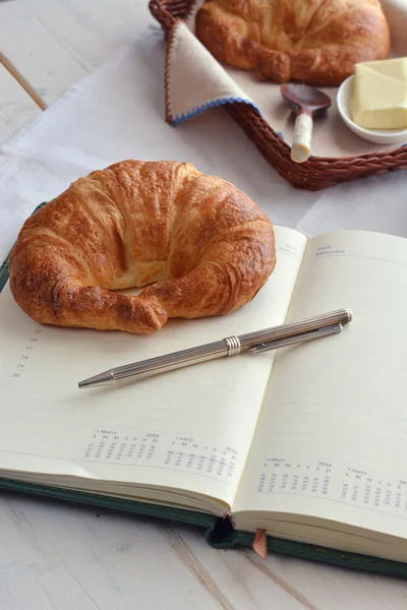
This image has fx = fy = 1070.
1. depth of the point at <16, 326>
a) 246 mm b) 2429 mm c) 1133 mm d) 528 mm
d
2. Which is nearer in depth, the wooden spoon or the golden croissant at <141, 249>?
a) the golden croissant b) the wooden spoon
a
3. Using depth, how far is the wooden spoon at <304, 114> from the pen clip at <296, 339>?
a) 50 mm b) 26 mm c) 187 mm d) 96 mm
c
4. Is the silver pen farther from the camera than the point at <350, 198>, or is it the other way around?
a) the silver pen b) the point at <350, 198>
b
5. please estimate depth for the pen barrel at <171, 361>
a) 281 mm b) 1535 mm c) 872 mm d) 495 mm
d
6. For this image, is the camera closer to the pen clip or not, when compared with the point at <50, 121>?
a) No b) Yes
b
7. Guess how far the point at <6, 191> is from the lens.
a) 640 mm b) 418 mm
a
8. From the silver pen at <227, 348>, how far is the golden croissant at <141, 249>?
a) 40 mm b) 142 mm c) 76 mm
c
